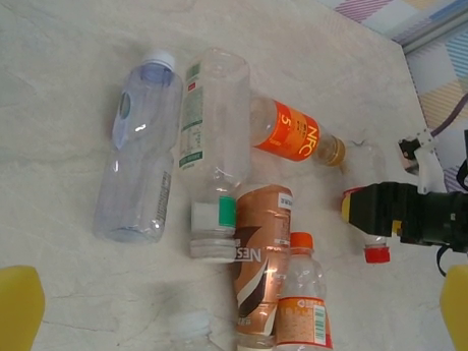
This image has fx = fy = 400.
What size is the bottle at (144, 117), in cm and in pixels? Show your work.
True span ≈ 18.0 cm
Edges: (126, 242), (155, 50)
Apparent span = √((155 - 126)² + (242 - 50)²) = 194 px
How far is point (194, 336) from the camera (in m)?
0.309
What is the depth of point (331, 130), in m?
0.600
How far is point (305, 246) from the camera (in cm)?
42.2
